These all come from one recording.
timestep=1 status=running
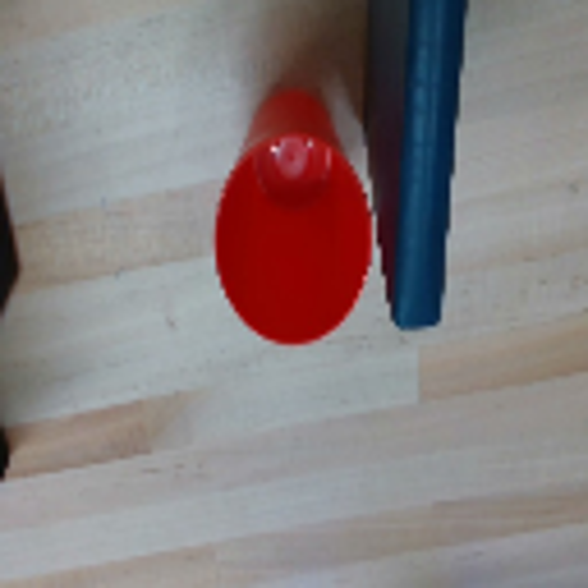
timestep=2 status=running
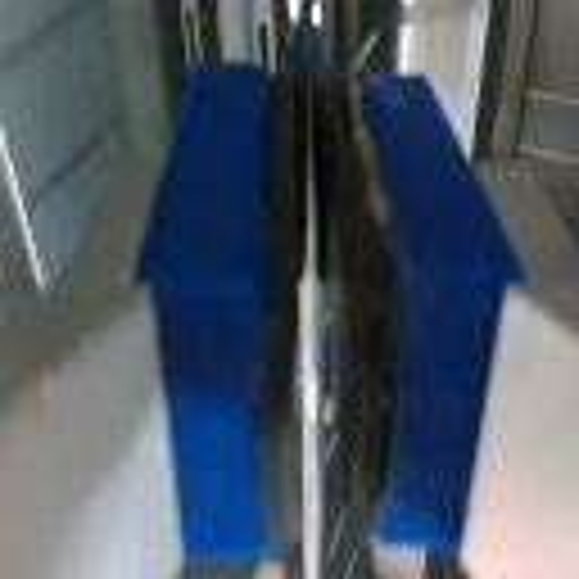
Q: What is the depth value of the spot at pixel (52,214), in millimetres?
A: 135 mm from the camera.
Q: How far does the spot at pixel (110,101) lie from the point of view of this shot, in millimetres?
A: It's about 152 mm away.
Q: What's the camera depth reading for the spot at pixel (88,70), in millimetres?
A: Maybe 142 mm.
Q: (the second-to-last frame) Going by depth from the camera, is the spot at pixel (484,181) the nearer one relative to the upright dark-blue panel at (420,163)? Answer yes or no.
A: no
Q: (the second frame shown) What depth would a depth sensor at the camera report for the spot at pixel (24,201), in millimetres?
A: It's about 125 mm away.
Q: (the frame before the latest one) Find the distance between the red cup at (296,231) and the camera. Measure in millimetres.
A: It's roughly 327 mm from the lens.
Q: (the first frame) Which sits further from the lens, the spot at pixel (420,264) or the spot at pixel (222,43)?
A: The spot at pixel (222,43) is the farther one.
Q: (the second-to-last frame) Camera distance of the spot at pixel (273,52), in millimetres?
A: Its depth is about 316 mm.
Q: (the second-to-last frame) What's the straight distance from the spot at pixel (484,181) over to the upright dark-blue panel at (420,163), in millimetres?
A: It comes to 169 mm.
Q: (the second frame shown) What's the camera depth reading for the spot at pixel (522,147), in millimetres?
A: Depth: 282 mm.
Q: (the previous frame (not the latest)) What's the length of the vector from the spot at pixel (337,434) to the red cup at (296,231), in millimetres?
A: About 139 mm.
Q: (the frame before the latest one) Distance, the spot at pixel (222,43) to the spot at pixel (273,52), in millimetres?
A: Best guess: 28 mm.
